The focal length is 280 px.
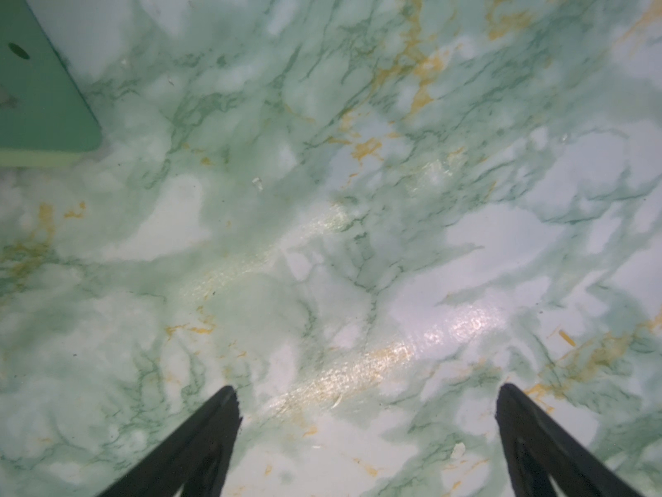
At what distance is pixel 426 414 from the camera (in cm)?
14.6

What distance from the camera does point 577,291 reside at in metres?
0.12

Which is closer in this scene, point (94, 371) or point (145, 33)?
point (145, 33)

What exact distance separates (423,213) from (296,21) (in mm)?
92

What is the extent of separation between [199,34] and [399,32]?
0.08 metres

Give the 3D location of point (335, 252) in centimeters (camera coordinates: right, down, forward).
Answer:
(0.3, 0.2, 13.4)

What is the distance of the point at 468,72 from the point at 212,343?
6.80 inches

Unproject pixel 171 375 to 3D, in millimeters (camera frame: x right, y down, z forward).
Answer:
(-87, 66, 168)

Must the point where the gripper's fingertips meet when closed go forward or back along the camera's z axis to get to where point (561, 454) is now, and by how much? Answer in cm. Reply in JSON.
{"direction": "back", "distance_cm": 3.3}

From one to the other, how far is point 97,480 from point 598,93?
33.4 centimetres

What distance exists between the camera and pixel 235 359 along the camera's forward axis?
0.16m

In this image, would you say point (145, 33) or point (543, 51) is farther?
point (145, 33)

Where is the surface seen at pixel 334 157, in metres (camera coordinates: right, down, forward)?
(0.002, -0.038, 0.124)

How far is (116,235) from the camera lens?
0.15 metres

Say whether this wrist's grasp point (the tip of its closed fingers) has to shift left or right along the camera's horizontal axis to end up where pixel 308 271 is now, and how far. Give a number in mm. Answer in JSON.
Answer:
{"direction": "left", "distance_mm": 21}

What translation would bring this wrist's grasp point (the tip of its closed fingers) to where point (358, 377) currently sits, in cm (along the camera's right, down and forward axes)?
(0.5, 1.6, 5.3)

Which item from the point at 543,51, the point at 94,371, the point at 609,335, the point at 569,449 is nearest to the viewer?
the point at 569,449

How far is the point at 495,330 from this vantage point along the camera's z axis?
12.9cm

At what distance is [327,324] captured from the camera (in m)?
0.14

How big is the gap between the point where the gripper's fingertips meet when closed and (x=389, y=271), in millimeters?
55

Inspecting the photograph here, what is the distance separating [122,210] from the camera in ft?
0.49

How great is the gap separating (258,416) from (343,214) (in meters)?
0.12

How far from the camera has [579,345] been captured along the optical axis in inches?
4.84

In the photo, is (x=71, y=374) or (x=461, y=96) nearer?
(x=461, y=96)

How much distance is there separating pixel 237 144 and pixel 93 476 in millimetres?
216

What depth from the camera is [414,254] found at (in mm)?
127

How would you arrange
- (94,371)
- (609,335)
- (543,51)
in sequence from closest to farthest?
(543,51), (609,335), (94,371)
